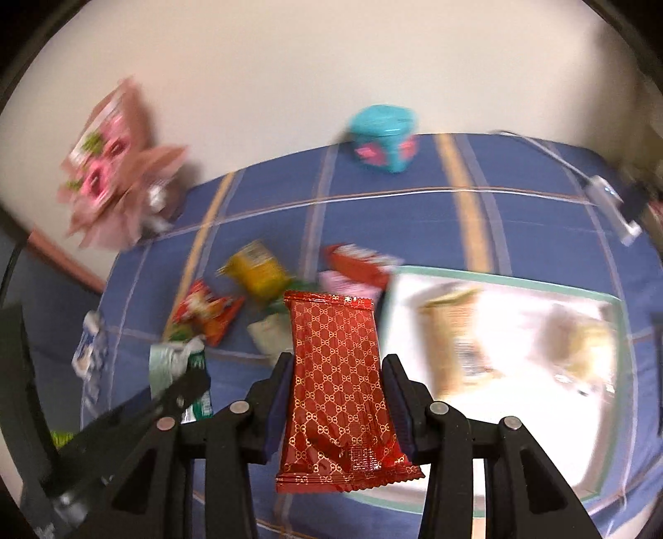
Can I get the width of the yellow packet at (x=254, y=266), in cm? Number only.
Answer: 5.2
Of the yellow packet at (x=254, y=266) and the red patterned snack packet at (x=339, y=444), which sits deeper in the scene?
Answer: yellow packet
